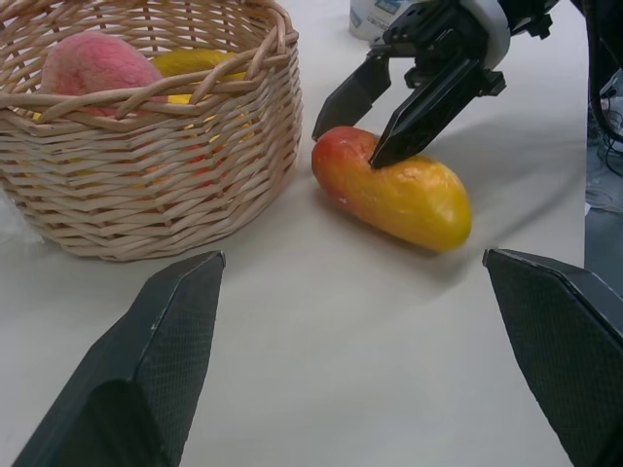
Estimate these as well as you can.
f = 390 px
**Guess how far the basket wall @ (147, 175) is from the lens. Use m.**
Around 0.194 meters.

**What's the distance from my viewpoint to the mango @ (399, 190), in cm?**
21.8 centimeters or so.

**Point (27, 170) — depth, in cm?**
The camera is 19.6 centimeters from point (27, 170).

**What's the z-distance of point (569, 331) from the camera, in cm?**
It's 6.9 centimeters away.

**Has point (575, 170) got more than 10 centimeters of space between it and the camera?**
Yes.

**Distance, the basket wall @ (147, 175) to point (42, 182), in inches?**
Approximately 2.3 inches.

